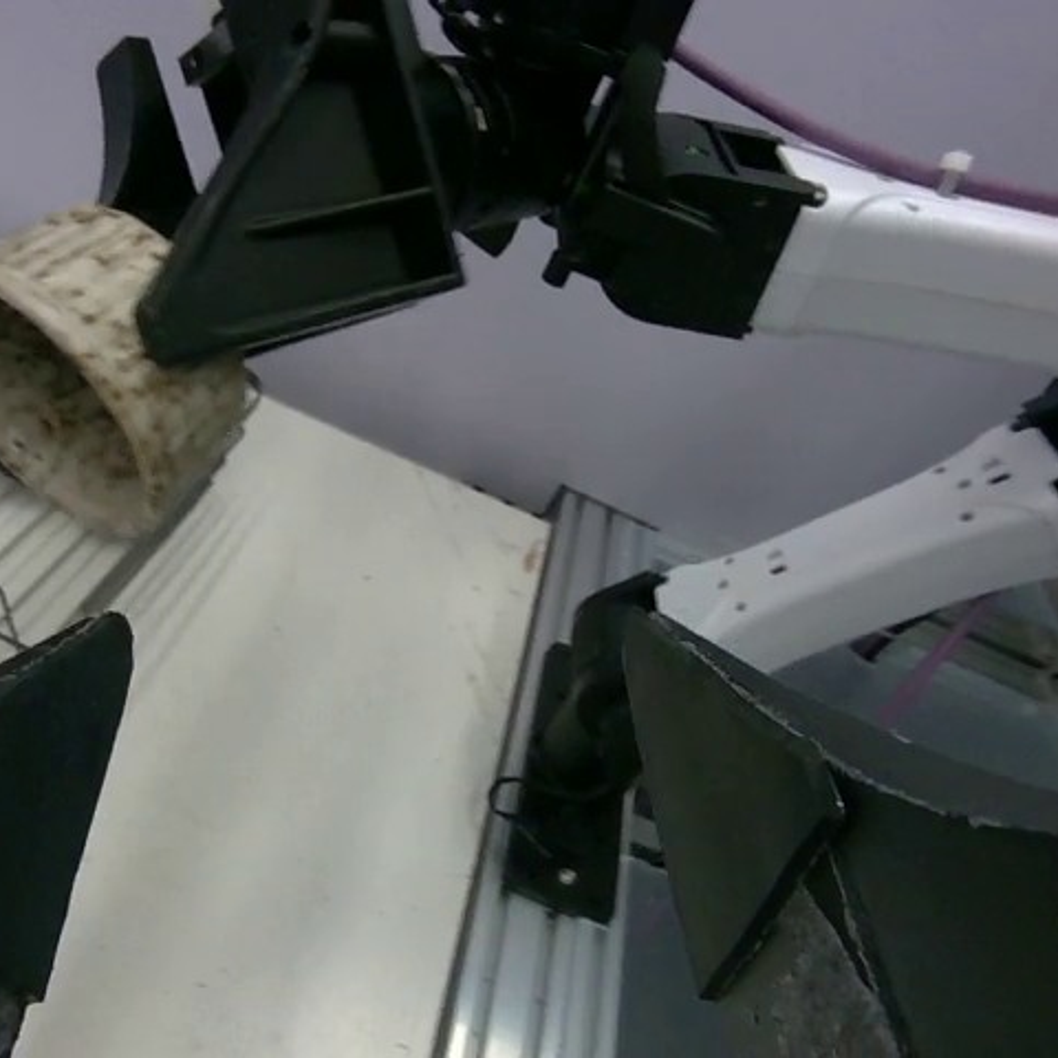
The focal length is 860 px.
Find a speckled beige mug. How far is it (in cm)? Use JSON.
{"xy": [67, 430], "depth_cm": 21.8}
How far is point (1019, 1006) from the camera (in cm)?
6.0
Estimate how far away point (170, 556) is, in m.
0.59
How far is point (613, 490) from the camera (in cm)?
78.6
